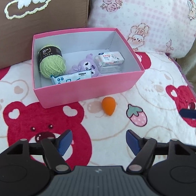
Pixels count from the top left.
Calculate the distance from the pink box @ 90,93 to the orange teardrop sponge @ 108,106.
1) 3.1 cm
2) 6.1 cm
2

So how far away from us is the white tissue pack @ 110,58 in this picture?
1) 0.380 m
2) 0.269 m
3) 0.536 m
1

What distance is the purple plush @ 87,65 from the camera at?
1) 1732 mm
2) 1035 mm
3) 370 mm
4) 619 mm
3

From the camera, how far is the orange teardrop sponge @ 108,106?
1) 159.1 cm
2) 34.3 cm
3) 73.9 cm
2

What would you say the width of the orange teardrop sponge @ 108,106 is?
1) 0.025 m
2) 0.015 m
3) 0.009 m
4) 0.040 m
4

